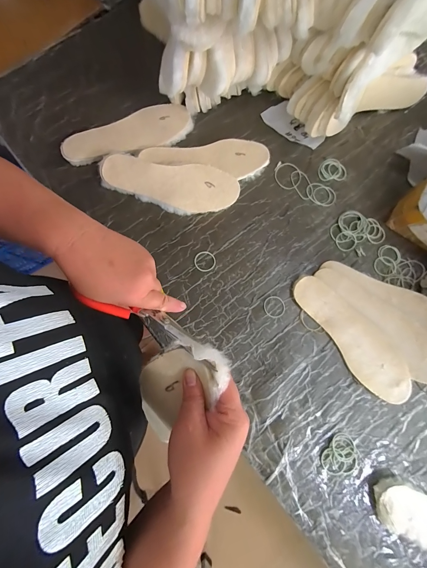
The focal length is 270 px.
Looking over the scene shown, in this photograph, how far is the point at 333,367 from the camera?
20.88 inches

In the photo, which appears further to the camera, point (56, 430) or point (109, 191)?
point (109, 191)

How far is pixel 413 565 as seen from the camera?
0.486 m

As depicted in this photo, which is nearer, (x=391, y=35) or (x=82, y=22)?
(x=391, y=35)

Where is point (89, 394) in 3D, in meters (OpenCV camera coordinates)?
(-0.109, 0.095, 0.241)

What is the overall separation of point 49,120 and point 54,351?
581 millimetres

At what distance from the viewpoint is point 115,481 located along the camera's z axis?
23.7 cm

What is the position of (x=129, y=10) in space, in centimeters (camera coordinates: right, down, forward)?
(-20.6, -66.7, 58.6)

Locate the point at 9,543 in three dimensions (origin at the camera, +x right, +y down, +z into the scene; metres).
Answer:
(-0.122, 0.154, 0.171)

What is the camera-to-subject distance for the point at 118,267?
26.4 cm

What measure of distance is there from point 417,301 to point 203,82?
1.885 ft

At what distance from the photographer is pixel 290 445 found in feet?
1.648

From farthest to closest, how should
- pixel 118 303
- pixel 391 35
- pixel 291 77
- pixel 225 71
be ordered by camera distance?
pixel 291 77
pixel 225 71
pixel 391 35
pixel 118 303

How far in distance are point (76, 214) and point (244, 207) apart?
377mm

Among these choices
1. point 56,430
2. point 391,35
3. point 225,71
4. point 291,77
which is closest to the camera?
point 56,430

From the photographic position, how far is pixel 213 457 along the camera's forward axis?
0.782ft

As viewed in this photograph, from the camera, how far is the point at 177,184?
52.9 cm

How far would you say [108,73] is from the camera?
56.5cm

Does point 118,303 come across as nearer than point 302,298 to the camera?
Yes

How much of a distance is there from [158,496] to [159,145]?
571mm

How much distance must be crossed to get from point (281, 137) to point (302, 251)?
27.5 centimetres

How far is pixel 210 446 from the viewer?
0.789ft

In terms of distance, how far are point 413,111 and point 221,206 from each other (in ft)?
1.711
